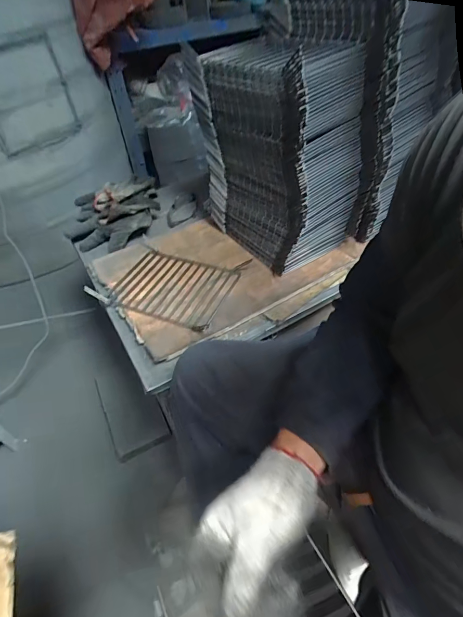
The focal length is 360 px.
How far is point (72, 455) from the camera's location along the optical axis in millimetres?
1245

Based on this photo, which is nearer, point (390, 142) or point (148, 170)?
point (390, 142)

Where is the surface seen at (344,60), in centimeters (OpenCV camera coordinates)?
(19.5, -42.9, 62.5)

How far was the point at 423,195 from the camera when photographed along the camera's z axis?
0.305 metres

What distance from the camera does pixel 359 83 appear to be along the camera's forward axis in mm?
672

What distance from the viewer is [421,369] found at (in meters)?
0.323

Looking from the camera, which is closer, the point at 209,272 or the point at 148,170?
the point at 209,272

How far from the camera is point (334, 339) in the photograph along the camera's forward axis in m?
0.440

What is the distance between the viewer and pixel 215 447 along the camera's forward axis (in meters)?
0.584

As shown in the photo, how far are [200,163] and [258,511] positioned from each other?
176.1cm

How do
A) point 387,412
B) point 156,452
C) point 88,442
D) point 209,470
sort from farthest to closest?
point 88,442 > point 156,452 > point 209,470 > point 387,412

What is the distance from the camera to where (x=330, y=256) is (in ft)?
2.791

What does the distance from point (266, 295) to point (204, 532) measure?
0.506 m

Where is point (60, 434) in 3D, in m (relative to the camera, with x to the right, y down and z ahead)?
(-0.595, 0.438, 1.254)

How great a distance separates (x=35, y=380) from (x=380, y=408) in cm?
122.1

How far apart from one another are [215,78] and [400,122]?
387mm

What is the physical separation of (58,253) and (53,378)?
0.558 meters

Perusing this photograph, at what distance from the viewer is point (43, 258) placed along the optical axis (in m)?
1.496

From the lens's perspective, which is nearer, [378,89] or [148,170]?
[378,89]

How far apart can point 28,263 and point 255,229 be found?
1.071 metres

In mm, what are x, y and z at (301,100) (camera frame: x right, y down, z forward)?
(110, -326, 566)

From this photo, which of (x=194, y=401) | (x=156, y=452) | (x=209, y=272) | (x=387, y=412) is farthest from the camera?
(x=156, y=452)

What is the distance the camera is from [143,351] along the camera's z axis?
687 mm
